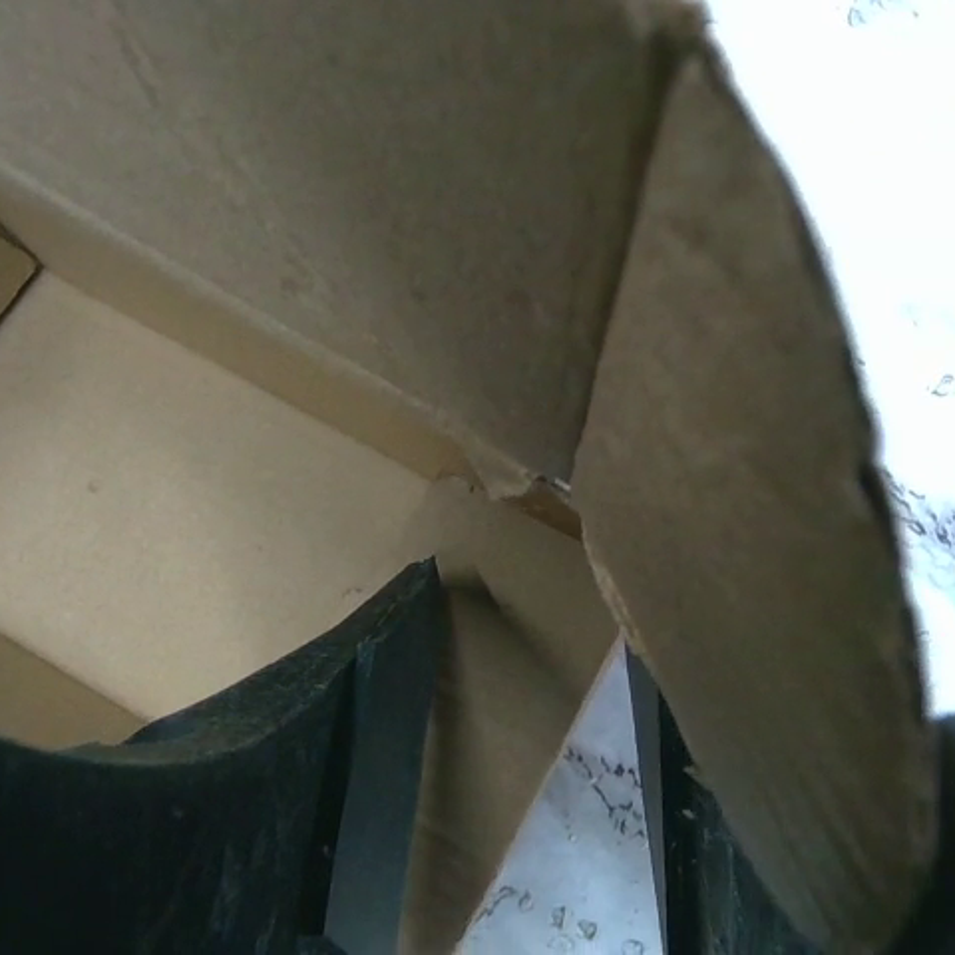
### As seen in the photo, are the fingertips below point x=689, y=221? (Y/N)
Y

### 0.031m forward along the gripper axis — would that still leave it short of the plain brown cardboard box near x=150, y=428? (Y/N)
Y

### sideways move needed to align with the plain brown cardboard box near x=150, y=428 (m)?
left: 0.11

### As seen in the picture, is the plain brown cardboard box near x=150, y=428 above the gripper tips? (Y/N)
Y

